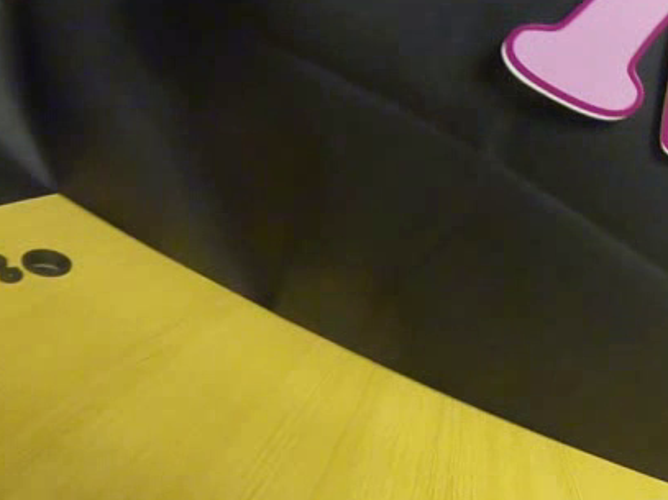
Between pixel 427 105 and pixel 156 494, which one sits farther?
pixel 427 105

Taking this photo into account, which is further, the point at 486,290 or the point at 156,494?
the point at 486,290

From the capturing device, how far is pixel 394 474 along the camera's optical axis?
0.366 meters

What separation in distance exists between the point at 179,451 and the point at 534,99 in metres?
0.380

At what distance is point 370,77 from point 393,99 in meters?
0.029

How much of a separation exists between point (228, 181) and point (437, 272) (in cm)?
22.4

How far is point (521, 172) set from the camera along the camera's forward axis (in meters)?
0.405

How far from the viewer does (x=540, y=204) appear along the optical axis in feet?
1.336

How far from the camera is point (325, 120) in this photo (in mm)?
444

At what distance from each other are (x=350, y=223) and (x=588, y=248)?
0.689 ft

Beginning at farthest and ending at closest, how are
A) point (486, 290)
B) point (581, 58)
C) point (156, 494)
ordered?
point (486, 290), point (581, 58), point (156, 494)

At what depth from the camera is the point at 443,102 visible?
0.406m

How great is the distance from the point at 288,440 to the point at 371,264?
7.66 inches

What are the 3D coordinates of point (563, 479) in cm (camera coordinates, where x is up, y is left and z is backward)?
(-24.9, -20.5, -41.8)

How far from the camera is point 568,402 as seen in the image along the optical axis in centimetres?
46.2

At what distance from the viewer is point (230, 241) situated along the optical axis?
0.528 meters

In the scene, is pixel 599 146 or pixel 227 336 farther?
pixel 227 336

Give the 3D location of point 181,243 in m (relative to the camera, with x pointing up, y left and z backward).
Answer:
(0.014, 0.167, -0.552)

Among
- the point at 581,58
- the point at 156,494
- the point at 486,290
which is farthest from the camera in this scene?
the point at 486,290

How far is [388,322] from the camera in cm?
50.0

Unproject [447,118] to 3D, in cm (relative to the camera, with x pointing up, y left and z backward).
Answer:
(12.0, -8.2, -41.0)

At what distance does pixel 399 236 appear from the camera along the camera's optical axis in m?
0.463

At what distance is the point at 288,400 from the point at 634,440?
14.28 inches
